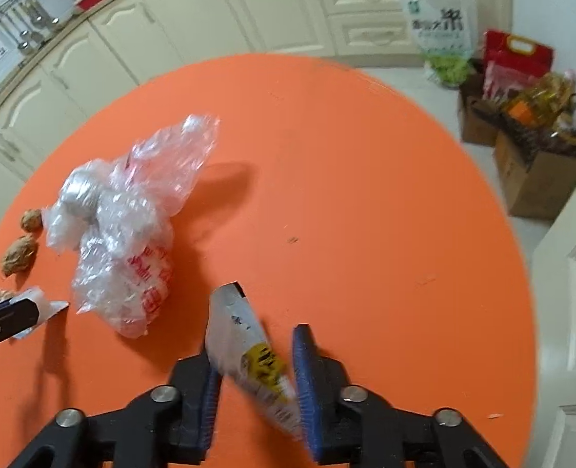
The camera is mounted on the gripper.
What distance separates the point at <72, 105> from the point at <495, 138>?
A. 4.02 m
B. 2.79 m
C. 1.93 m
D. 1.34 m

C. 1.93 m

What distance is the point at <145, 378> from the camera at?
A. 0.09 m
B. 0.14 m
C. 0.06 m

B. 0.14 m

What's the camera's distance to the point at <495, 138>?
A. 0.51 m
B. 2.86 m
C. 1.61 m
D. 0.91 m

D. 0.91 m

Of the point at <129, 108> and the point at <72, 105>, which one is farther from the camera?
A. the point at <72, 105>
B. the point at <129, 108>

A. the point at <72, 105>

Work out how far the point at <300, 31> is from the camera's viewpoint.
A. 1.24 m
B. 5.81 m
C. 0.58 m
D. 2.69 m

A. 1.24 m

